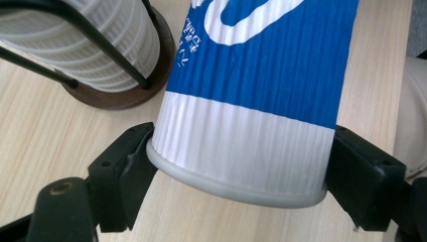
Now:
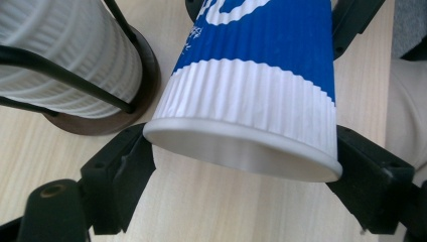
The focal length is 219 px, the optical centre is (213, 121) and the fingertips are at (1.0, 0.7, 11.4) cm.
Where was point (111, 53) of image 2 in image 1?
[134, 24]
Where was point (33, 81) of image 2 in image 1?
[65, 39]
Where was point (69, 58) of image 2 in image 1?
[99, 21]
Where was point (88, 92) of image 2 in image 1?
[112, 59]
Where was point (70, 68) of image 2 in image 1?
[99, 30]
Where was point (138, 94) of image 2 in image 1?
[155, 70]
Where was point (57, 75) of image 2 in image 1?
[89, 35]
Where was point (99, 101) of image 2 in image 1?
[119, 72]
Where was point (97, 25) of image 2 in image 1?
out of view
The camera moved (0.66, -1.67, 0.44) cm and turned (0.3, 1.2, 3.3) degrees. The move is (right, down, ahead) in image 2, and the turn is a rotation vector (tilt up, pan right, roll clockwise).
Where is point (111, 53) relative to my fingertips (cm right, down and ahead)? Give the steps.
Same point in image 1: (134, 24)
Lens distortion: small
Without the rotation = (134, 24) rotated by (-0.3, -1.2, -3.3) degrees = (123, 29)
Parallax in y = 29 - 53 = -24 px
Pixels from centre = 29 - 121 = -92 px
Depth = (focal length * move down - pixels from centre * move ahead) / parallax = (219 * (-1.67) - (-92) * 0.44) / (-24) = (-365.73 - (-40.48)) / (-24) = -325.25 / (-24) = 13.6 cm
Right of the camera = (x - centre x) * depth / focal length = (111 - 213) * 13.6 / 219 = -6.3 cm
Down from the camera = (y - centre y) * depth / focal length = (53 - 121) * 13.6 / 219 = -4.2 cm
From the fingertips = (right, down, depth) - fingertips = (-6.3, -4.2, 13.6) - (1.0, 0.7, 11.4) = (-7.3, -4.9, 2.2) cm
Is that point where the fingertips would close? no
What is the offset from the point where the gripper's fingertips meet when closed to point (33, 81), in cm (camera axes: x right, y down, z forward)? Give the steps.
Same point in image 1: (65, 39)
Lens distortion: small
Without the rotation = (65, 39) rotated by (-0.3, -1.2, -3.3) degrees = (54, 48)
Parallax in y = 48 - 81 = -33 px
Pixels from centre = 48 - 121 = -73 px
Depth = (focal length * move down - pixels from centre * move ahead) / parallax = (219 * (-1.67) - (-73) * 0.44) / (-33) = (-365.73 - (-32.12)) / (-33) = -333.61 / (-33) = 10.1 cm
Right of the camera = (x - centre x) * depth / focal length = (33 - 213) * 10.1 / 219 = -8.3 cm
Down from the camera = (y - centre y) * depth / focal length = (81 - 121) * 10.1 / 219 = -1.8 cm
From the fingertips = (right, down, depth) - fingertips = (-8.3, -1.8, 10.1) - (1.0, 0.7, 11.4) = (-9.3, -2.5, -1.3) cm
Is that point where the fingertips would close? no
